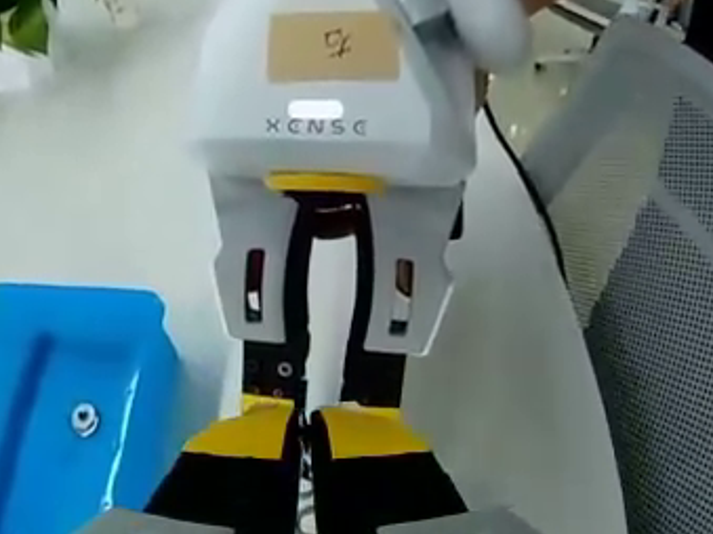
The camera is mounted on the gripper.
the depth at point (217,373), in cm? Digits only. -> 23.7
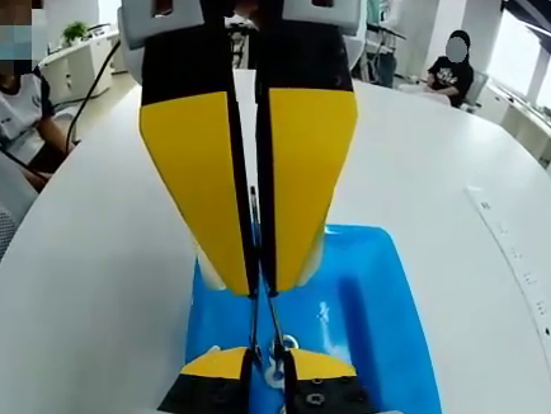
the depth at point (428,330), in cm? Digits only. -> 16.9
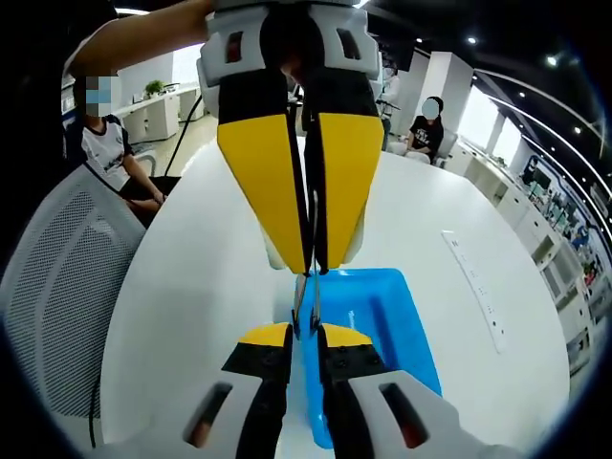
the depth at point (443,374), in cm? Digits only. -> 16.6
